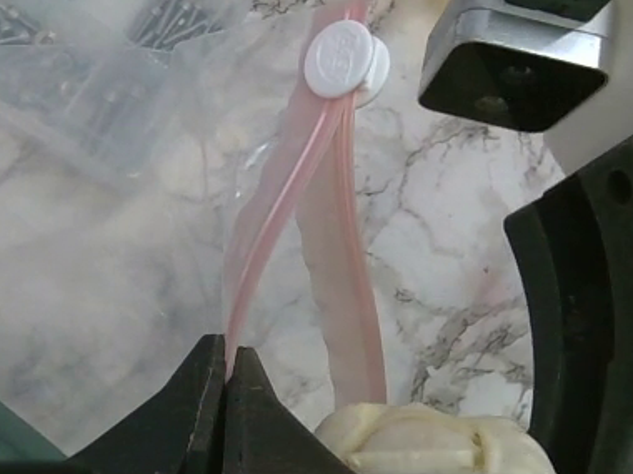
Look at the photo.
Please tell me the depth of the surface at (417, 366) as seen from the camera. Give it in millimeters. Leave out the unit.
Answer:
416
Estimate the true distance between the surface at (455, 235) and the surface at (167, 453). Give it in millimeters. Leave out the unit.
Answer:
384
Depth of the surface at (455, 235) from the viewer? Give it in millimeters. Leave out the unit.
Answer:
448
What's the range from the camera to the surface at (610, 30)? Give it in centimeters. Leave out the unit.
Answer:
17
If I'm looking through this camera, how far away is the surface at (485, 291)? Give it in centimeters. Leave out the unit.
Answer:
45
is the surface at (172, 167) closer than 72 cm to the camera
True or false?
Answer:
True
